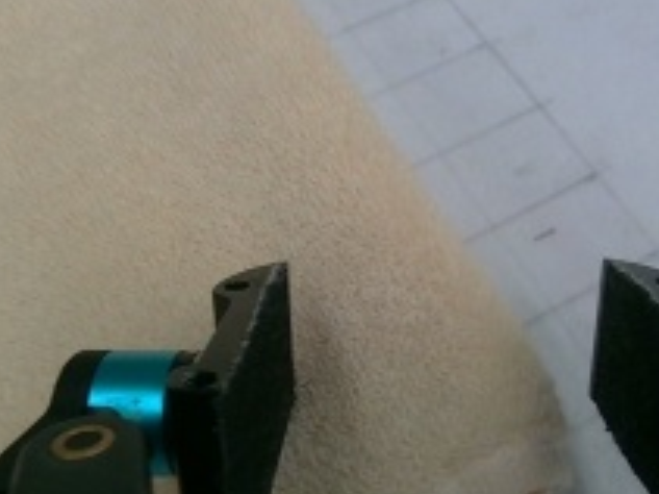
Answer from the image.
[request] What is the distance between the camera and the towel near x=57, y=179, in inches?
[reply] 5.6 in.
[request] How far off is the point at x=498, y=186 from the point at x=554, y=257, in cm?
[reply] 1.8 cm.
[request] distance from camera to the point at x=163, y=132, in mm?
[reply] 147 mm.
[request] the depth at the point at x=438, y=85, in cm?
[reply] 14.3 cm.
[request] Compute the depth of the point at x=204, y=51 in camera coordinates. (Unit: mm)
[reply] 160 mm.
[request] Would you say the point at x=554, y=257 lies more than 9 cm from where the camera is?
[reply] Yes.
